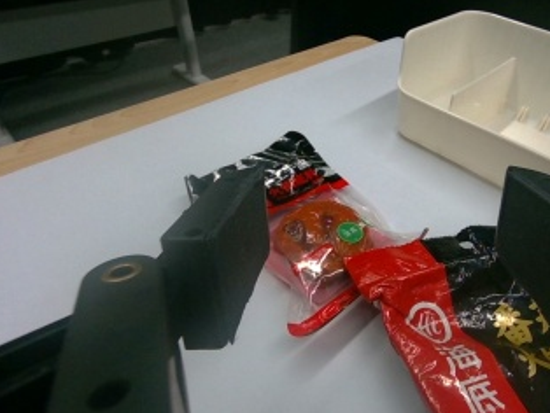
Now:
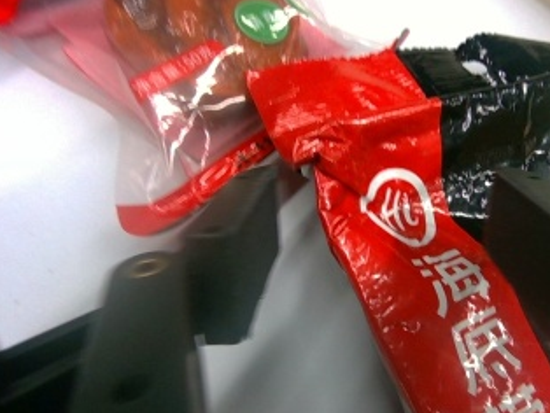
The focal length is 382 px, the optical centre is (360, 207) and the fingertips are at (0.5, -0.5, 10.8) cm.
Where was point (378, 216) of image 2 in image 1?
[416, 328]
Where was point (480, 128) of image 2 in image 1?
[471, 277]
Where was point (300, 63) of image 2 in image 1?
[369, 251]
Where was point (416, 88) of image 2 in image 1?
[432, 259]
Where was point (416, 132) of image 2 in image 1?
[433, 281]
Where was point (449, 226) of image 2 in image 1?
[458, 332]
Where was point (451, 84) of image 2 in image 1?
[451, 255]
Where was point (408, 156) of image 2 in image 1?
[430, 295]
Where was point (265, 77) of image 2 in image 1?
[353, 259]
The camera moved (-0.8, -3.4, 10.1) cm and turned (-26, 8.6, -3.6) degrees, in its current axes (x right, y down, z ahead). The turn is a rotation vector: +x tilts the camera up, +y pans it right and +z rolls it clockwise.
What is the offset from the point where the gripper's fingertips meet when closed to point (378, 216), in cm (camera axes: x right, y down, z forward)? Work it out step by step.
In image 1: (416, 328)
Lens distortion: small
Corrected for the turn = (416, 328) rotated by (26, -8.6, 3.6) degrees = (354, 151)
Parallax in y = 151 - 216 = -65 px
Pixels from centre = 151 - 207 = -56 px
Depth = (focal length * move down - pixels from centre * move ahead) / parallax = (382 * (-3.4) - (-56) * 10.1) / (-65) = (-1298.8 - (-565.6)) / (-65) = -733.2 / (-65) = 11.3 cm
Right of the camera = (x - centre x) * depth / focal length = (378 - 360) * 11.3 / 382 = 0.5 cm
Down from the camera = (y - centre y) * depth / focal length = (216 - 207) * 11.3 / 382 = 0.3 cm
Offset = (right, down, depth) - fingertips = (0.5, 0.3, 11.3) - (0.5, -0.5, 10.8) = (0.0, 0.8, 0.5) cm
Is that point where the fingertips would close? yes
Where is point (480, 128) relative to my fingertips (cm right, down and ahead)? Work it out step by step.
In image 1: (471, 277)
Lens distortion: small
Corrected for the turn = (471, 277) rotated by (26, -8.6, 3.6) degrees = (413, 106)
Parallax in x = 413 - 480 = -67 px
Pixels from centre = 413 - 360 = 53 px
Depth = (focal length * move right - pixels from centre * move ahead) / parallax = (382 * (-0.8) - 53 * 10.1) / (-67) = (-305.6 - 535.3) / (-67) = -840.9 / (-67) = 12.6 cm
Right of the camera = (x - centre x) * depth / focal length = (480 - 360) * 12.6 / 382 = 4.0 cm
Down from the camera = (y - centre y) * depth / focal length = (128 - 207) * 12.6 / 382 = -2.6 cm
Offset = (right, down, depth) - fingertips = (4.0, -2.6, 12.6) - (0.5, -0.5, 10.8) = (3.5, -2.1, 1.8) cm
Is that point where the fingertips would close? no
